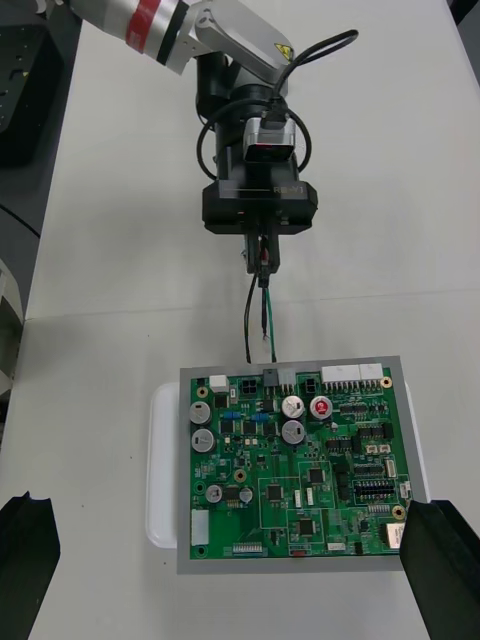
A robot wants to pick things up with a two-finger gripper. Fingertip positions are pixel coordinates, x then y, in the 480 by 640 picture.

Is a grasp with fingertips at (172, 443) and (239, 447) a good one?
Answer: Yes

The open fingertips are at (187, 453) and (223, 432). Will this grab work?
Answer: Yes

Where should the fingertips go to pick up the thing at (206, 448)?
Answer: [[186, 443], [225, 440]]

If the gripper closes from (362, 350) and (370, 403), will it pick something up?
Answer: Yes

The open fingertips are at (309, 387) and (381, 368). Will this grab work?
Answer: No

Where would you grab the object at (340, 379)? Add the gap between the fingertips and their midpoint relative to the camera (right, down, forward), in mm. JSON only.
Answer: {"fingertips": [[340, 348], [356, 409]], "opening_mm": 52, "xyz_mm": [95, 47, 327]}

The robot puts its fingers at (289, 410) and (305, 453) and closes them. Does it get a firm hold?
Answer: No

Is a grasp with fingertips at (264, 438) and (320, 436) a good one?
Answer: Yes

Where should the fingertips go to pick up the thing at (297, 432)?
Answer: [[272, 434], [312, 434]]

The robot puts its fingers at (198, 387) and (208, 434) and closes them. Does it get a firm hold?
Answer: No

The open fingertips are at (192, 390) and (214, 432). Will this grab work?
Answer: No

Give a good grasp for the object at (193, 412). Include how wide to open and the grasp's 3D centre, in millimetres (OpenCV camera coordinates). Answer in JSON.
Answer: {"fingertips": [[183, 414], [222, 415]], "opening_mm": 32, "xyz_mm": [-26, 78, 326]}

